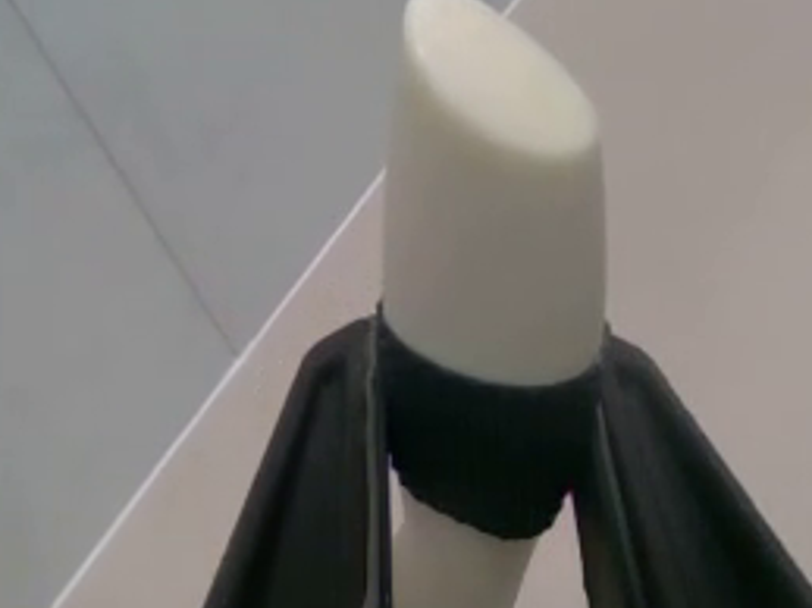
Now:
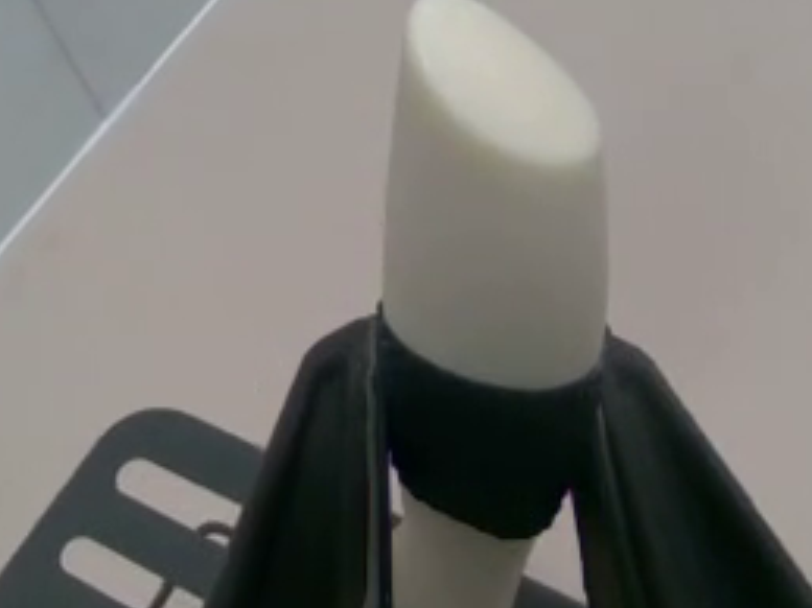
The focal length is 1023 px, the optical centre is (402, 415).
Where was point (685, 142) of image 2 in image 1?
[741, 366]
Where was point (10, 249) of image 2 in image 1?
[160, 475]
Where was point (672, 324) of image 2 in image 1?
hidden
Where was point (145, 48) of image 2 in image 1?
[269, 297]
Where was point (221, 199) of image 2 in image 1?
hidden
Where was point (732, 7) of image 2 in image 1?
[776, 242]
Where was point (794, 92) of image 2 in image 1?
out of view
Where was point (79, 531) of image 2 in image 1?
out of view
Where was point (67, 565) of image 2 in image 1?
out of view
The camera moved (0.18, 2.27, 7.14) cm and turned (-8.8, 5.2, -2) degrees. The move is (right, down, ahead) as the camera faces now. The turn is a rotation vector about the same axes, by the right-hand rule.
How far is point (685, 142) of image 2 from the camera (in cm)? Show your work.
Match in image 1: (741, 366)
Lens distortion: small
With the camera's turn undone = (741, 366) rotated by (8.8, -5.2, 2) degrees = (650, 220)
Shift in y = 220 − 142 = 78 px
Pixels from centre = 220 − 415 = -195 px
Depth = (focal length × move down − pixels from centre × move ahead) / shift = (1023 × 2.27 − (-195) × 7.14) / 78 = (2322.21 − (-1392.3)) / 78 = 3714.51 / 78 = 47.6 cm
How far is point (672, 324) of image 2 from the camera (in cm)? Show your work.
Match in image 1: hidden, so can't triangulate
Depth ≈ 41.1 cm
